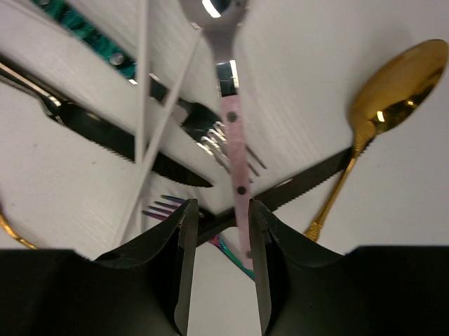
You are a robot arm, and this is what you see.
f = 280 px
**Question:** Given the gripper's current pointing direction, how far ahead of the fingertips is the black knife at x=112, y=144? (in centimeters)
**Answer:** 5.0 centimeters

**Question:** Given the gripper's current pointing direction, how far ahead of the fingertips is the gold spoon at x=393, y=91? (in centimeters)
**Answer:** 5.7 centimeters

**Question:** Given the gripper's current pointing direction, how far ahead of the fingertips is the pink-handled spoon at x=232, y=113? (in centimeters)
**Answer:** 4.9 centimeters

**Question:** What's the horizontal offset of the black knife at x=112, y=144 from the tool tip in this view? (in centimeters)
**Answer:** Left by 7.4 centimeters

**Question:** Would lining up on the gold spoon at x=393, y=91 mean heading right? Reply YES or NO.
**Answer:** YES

